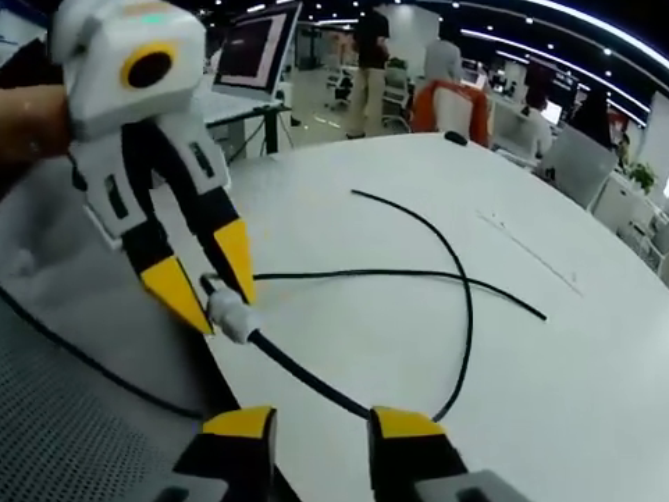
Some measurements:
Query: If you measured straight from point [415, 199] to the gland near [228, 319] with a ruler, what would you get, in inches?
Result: ~20.6 in.
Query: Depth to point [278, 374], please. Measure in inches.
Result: ~10.8 in.
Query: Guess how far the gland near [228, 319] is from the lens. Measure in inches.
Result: ~5.4 in.
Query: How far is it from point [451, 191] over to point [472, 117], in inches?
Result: ~72.4 in.
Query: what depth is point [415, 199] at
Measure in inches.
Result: ~23.3 in.
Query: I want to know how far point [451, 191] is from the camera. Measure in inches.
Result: ~25.6 in.
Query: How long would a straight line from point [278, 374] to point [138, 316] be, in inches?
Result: ~7.9 in.
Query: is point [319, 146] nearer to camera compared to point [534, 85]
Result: Yes.
